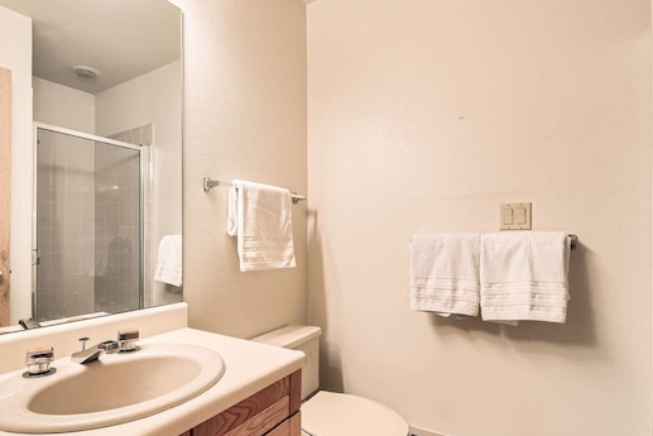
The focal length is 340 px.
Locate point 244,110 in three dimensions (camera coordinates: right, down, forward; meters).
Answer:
(-0.35, -0.45, 1.46)

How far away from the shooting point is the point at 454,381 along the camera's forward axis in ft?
4.55

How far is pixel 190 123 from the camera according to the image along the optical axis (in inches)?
48.9

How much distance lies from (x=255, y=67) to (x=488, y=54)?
3.20ft

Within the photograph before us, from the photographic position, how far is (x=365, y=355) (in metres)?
1.60

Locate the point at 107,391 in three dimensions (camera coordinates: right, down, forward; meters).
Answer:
(-0.52, 0.42, 0.80)

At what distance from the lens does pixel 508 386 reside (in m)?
1.29

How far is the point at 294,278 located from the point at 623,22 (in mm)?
1627

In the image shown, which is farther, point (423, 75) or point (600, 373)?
point (423, 75)

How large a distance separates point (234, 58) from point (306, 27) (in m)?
0.64

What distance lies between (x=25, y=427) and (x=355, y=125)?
152 centimetres

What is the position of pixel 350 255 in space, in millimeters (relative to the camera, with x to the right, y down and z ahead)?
(119, 190, 1659)

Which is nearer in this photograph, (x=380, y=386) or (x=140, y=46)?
(x=140, y=46)

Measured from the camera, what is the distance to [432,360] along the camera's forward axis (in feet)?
4.71

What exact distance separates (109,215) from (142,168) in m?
0.18

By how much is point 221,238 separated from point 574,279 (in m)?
1.33

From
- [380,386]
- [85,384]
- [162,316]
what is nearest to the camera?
[85,384]

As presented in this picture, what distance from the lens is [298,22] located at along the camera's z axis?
1.82 m

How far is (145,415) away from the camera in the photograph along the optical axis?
54cm

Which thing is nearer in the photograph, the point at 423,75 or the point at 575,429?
the point at 575,429

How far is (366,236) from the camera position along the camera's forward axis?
1.62 meters

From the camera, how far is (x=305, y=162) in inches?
71.3

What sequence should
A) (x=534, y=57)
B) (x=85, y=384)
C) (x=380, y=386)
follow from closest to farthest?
(x=85, y=384) → (x=534, y=57) → (x=380, y=386)
